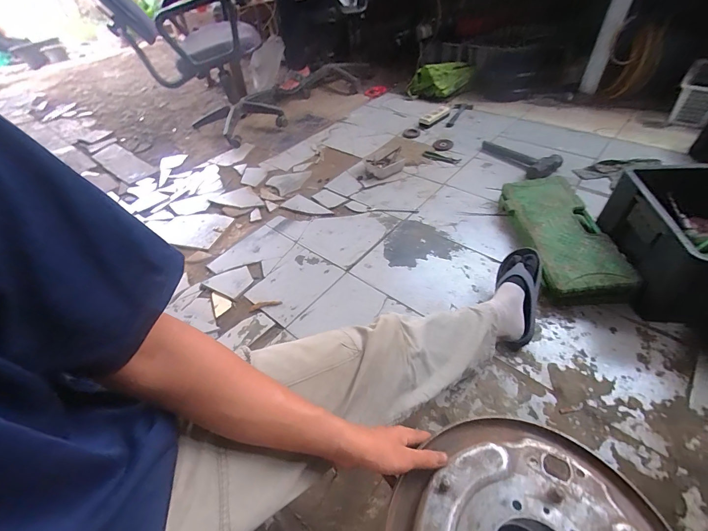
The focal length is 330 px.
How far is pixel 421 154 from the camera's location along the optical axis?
1.458 m

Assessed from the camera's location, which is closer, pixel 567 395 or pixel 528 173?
pixel 567 395

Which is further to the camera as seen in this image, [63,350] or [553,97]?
[553,97]

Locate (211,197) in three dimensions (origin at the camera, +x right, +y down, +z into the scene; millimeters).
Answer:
(-588, -281, 1355)

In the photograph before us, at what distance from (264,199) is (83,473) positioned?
46.24 inches

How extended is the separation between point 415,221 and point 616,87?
1.274 metres

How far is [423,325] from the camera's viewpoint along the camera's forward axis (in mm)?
571

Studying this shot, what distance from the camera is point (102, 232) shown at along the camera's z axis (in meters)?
0.232

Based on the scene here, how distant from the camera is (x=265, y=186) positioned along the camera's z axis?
54.76 inches

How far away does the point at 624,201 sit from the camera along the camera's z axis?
85.2 cm

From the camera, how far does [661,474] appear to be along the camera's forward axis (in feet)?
1.916

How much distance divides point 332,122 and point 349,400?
1664 mm

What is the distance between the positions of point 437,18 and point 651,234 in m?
1.420

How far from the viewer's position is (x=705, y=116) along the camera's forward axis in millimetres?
1183

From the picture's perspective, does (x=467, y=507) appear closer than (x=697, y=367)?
Yes

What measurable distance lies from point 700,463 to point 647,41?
1.669 m

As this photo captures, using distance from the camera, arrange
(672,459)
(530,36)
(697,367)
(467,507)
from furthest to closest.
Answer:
(530,36)
(697,367)
(672,459)
(467,507)

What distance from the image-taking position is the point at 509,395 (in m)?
0.705

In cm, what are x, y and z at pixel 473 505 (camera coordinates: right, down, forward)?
(13.3, 26.8, 36.6)

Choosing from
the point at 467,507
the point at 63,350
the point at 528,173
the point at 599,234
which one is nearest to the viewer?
the point at 63,350

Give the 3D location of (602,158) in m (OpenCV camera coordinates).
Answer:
(0.935, -0.404, 1.240)

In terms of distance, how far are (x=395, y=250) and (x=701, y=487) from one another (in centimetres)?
80.1

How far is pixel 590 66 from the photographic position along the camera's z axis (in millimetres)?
1557
